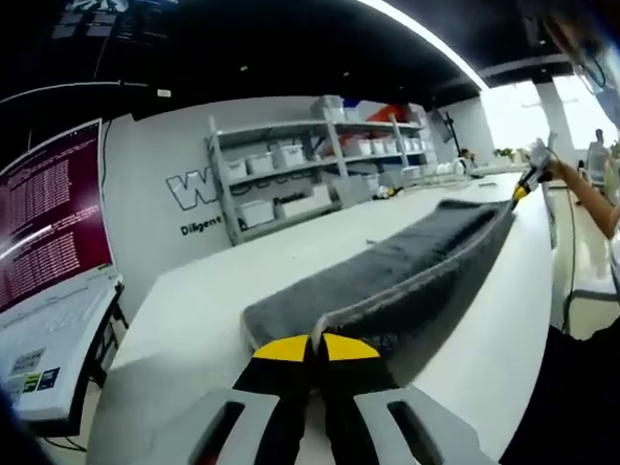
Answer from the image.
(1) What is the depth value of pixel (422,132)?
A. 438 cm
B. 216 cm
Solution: A
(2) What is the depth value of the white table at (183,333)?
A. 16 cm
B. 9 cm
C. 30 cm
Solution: C
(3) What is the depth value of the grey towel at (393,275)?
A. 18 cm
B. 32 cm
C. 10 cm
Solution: B
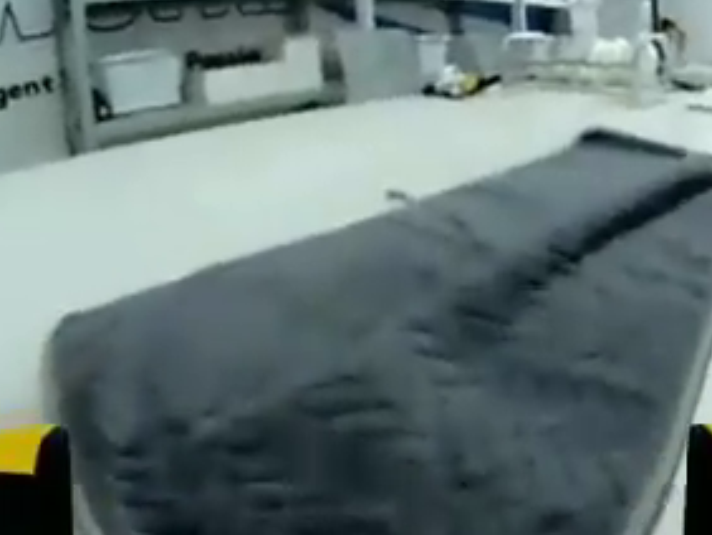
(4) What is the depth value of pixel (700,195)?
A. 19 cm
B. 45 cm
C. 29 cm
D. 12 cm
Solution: B
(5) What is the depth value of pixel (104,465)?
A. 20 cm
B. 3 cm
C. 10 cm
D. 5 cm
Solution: A
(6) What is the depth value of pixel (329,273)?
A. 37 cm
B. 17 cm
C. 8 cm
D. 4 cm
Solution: A
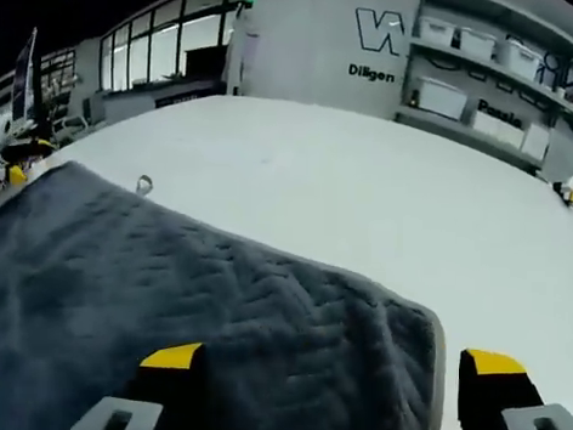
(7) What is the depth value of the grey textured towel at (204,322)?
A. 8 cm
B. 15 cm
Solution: B
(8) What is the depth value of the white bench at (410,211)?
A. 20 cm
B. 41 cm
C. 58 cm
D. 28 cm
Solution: D
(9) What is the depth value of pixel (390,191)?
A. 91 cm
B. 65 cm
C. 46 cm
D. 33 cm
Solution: D
